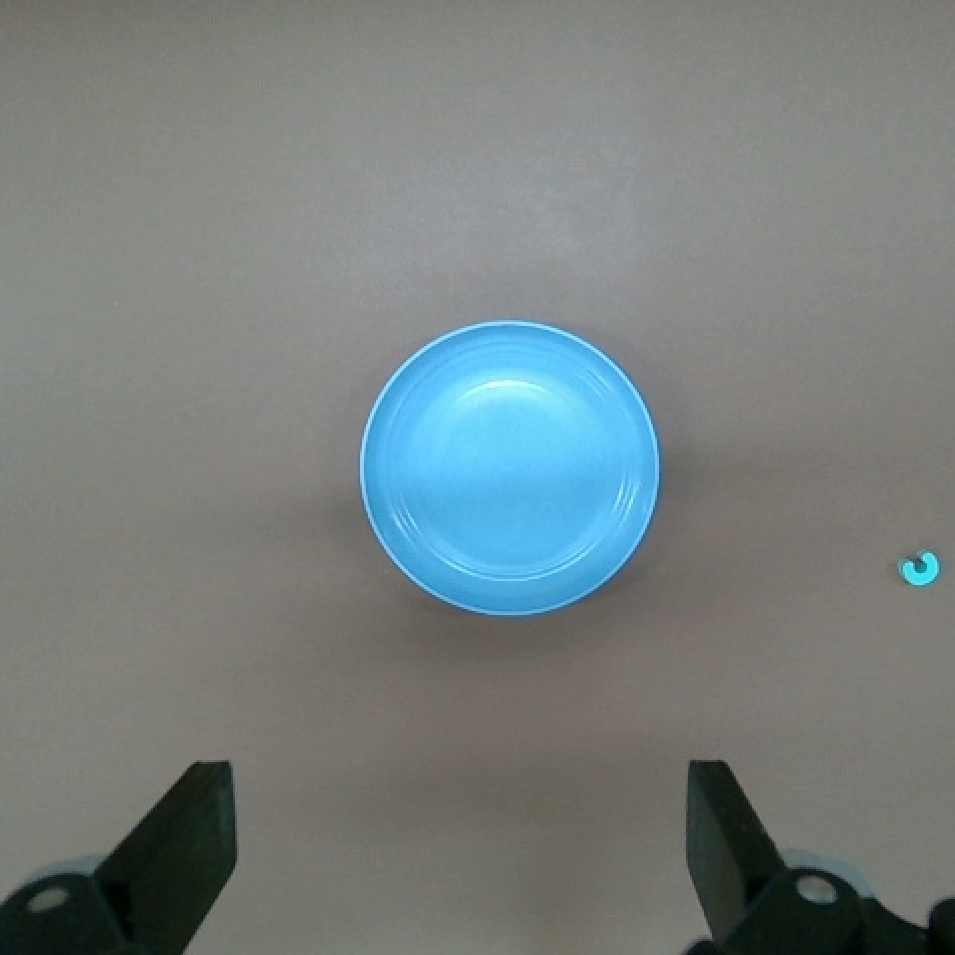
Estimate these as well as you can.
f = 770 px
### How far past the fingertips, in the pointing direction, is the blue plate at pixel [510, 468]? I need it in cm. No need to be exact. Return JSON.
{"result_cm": 36}

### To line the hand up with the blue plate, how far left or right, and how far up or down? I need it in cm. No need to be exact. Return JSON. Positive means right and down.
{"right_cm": 1, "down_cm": -4}

